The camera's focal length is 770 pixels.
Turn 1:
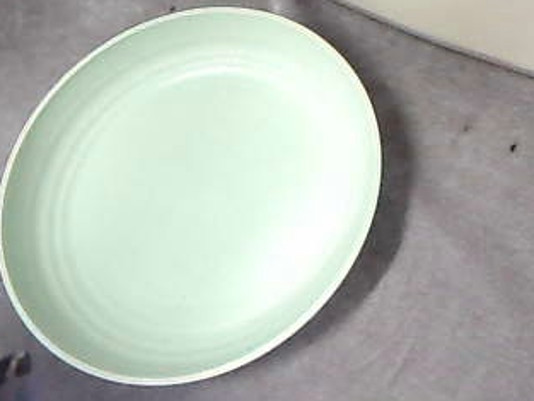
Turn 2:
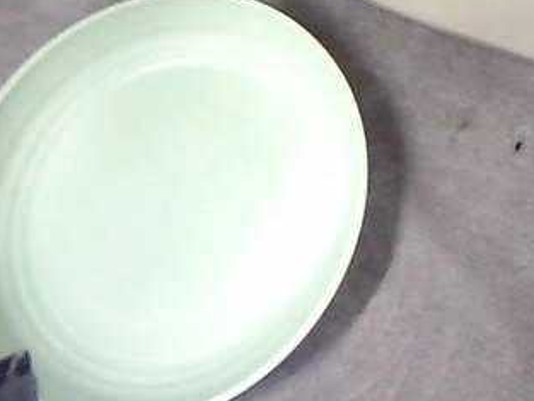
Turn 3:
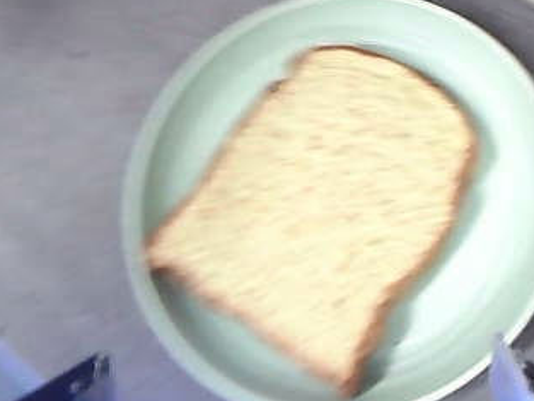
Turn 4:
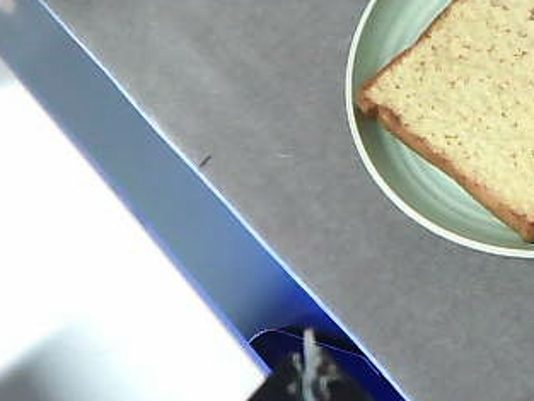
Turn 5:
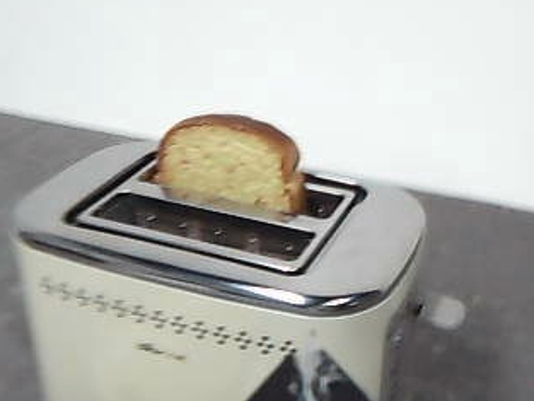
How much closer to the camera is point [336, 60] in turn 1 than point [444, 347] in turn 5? 0.256 metres
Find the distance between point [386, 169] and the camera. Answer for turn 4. 0.387 metres
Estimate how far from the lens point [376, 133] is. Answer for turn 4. 0.398 metres
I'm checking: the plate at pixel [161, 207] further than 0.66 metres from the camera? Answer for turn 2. No
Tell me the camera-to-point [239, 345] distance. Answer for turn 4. 0.403 metres
